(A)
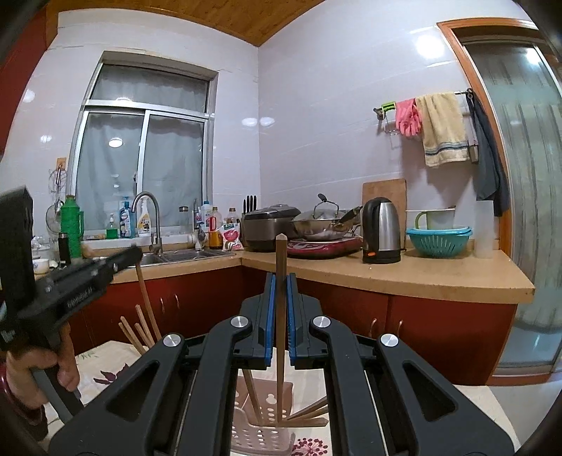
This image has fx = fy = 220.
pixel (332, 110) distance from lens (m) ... 1.25
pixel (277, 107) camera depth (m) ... 1.65
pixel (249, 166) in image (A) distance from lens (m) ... 1.77
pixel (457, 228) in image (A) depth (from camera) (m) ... 0.76
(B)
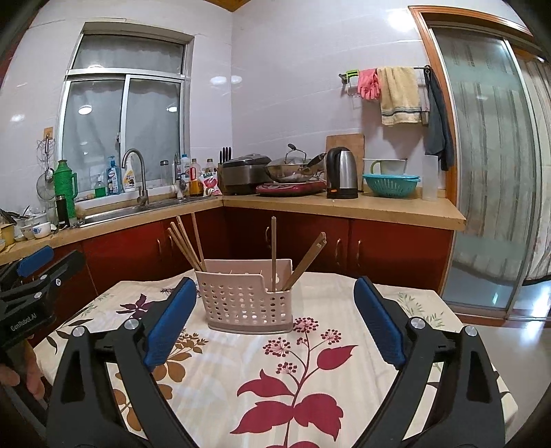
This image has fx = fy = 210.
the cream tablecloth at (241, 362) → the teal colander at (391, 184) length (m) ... 0.90
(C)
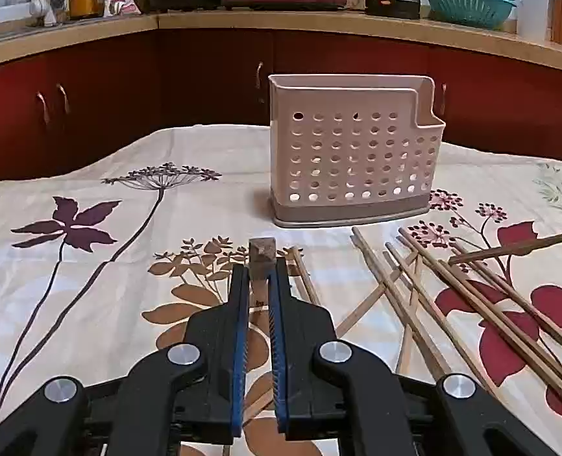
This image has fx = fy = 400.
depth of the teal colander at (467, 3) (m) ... 0.86
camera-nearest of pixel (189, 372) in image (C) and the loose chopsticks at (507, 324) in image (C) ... pixel (189, 372) in image (C)
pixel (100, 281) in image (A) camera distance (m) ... 0.11
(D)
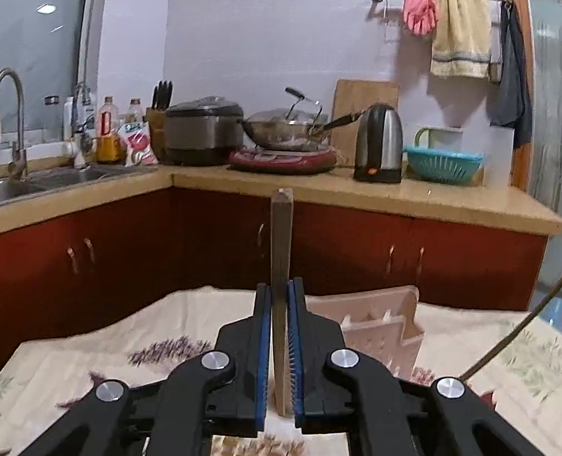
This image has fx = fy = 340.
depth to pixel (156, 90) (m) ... 1.27
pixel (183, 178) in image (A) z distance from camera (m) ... 1.55
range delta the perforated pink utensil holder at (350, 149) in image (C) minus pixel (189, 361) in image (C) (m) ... 0.30
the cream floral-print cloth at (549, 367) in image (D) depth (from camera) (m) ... 0.42
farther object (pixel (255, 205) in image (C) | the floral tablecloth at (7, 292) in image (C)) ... pixel (255, 205) in image (C)
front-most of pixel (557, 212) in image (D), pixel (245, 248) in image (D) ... pixel (245, 248) in image (D)
